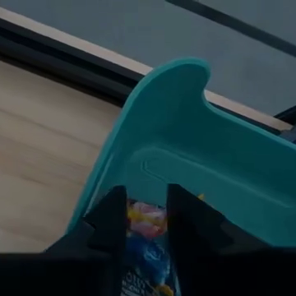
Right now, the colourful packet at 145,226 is 2 inches from the gripper tips.
